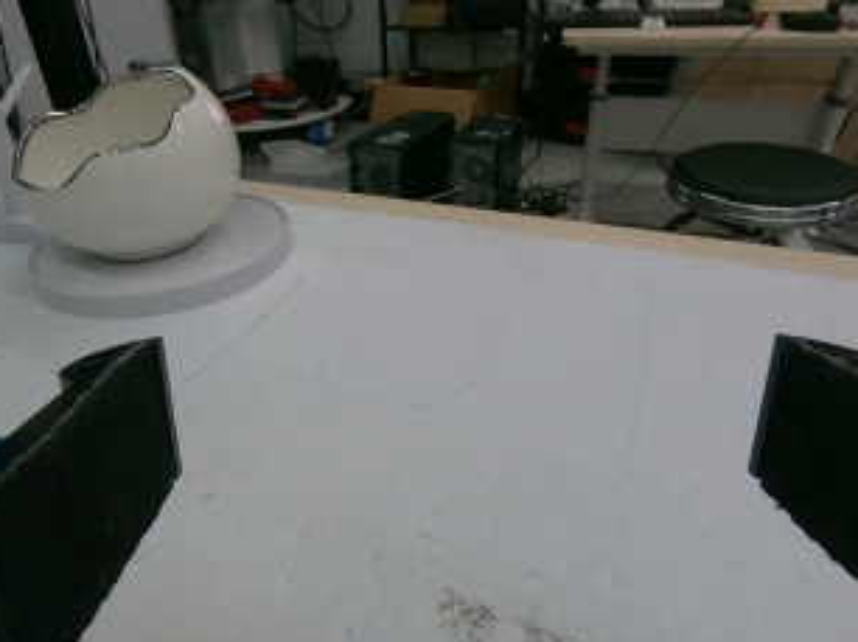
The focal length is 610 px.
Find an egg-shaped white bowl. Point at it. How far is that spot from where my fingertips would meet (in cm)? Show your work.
Where the fingertips would meet: at (445, 371), depth ≈ 11.2 cm
Egg-shaped white bowl: at (127, 161), depth ≈ 32.1 cm
Forward = object depth - fingertip depth = 32.1 - 11.2 = 20.9 cm
Right of the fingertips ≈ -15.2 cm
Down from the fingertips ≈ -9.9 cm
Total distance = √(forward² + right² + down²) = √(20.9² + (-15.2)² + (-9.9)²) = 27.7 cm
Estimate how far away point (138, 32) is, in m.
1.845
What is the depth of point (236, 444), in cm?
25.8
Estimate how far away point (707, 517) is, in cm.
21.8
